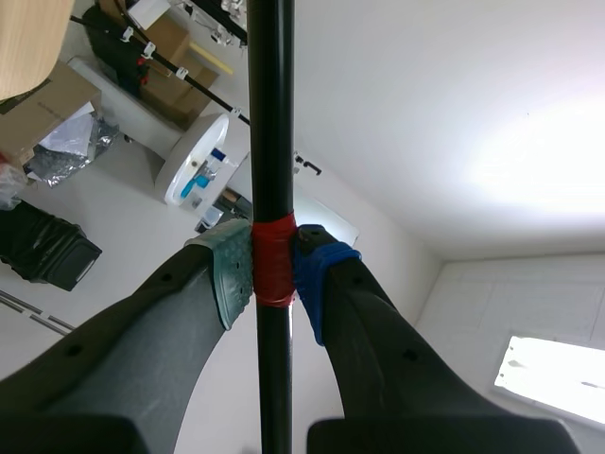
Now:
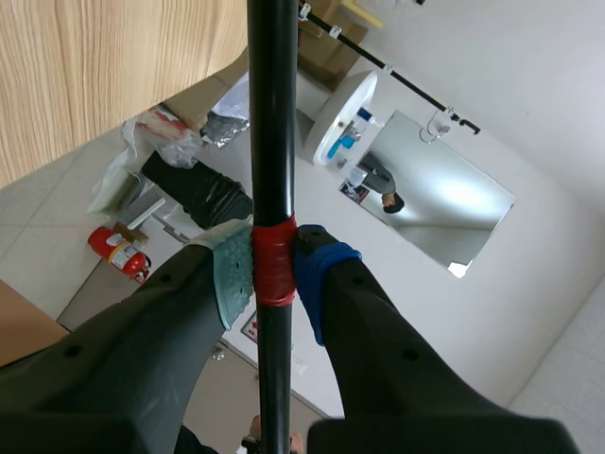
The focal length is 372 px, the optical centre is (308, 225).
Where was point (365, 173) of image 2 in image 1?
[221, 212]
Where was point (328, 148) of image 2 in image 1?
[181, 188]
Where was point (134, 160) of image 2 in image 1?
out of view
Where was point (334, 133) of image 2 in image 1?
[187, 173]
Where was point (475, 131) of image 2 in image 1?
[318, 173]
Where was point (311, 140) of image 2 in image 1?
[162, 179]
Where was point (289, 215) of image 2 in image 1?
on the gripper
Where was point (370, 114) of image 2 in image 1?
[223, 155]
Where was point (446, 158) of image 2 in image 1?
[297, 197]
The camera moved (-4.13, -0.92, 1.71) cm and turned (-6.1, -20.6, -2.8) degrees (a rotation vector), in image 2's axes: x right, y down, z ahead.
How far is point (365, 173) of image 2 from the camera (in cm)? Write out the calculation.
Match in image 1: (221, 212)
Lens distortion: small
With the camera's turn undone = (221, 212) rotated by (6.1, 20.6, 2.8) degrees = (358, 171)
Disparity in x = 358 - 365 = -7 px, too small to triangulate
Depth: about 227.1 cm
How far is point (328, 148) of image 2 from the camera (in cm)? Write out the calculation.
Match in image 1: (181, 188)
Lens distortion: small
With the camera's turn undone = (181, 188) rotated by (6.1, 20.6, 2.8) degrees = (321, 147)
Disparity in x = 321 - 328 = -7 px, too small to triangulate
Depth: about 212.4 cm
